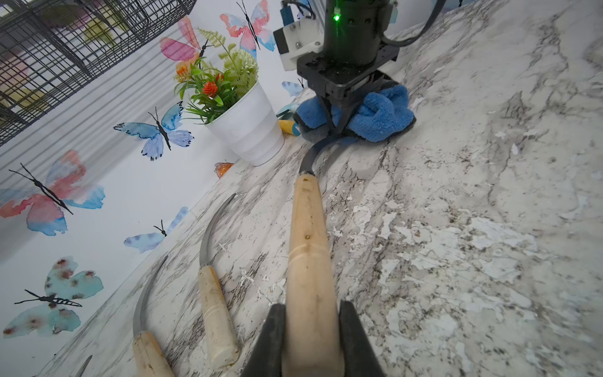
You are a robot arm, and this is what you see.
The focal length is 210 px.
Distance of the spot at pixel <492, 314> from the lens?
Its depth is about 0.120 meters.

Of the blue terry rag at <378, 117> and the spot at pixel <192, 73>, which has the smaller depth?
Pretty sure it's the blue terry rag at <378, 117>.

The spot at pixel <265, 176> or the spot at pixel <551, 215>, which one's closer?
The spot at pixel <551, 215>, I think.

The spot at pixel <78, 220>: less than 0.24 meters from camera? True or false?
False.

